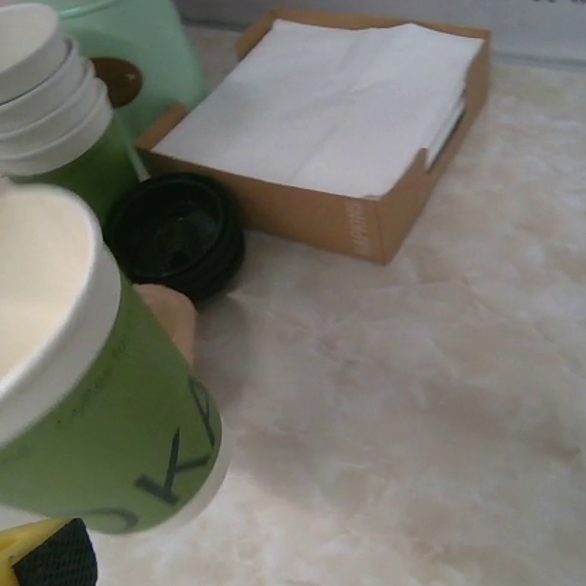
[request] Need to know: does aligning with the cardboard napkin tray at (x=332, y=126) require a leftward move of the jaws? (Y/N)
[reply] Y
[request] how far ahead along the gripper direction is the cardboard napkin tray at (x=332, y=126)
[reply] 0.366 m
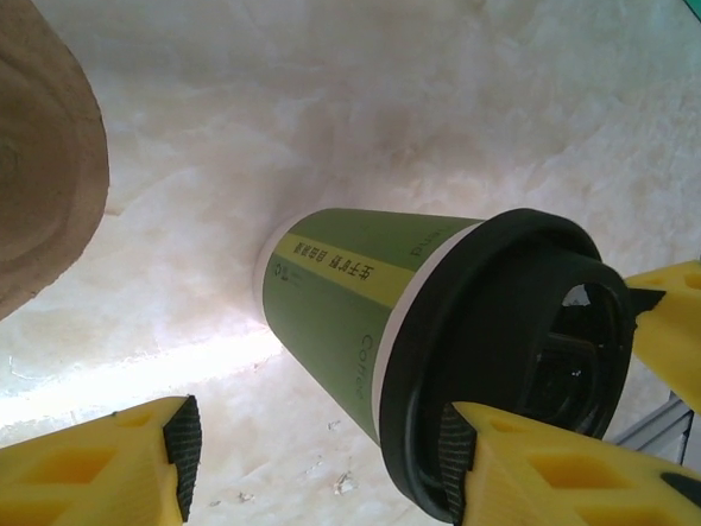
[request] how far ahead along the gripper direction is the takeout coffee at (x=339, y=306)
[reply] 0.046 m
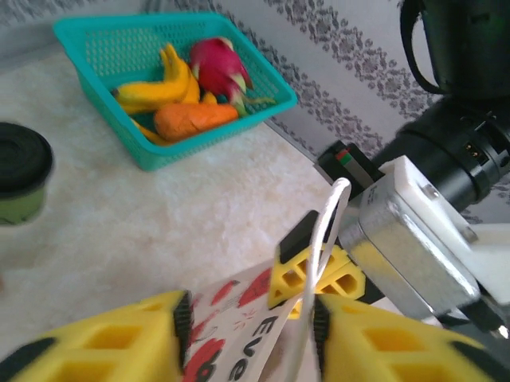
[request] how far ahead along the gripper direction is the coffee cup
[reply] 0.202 m
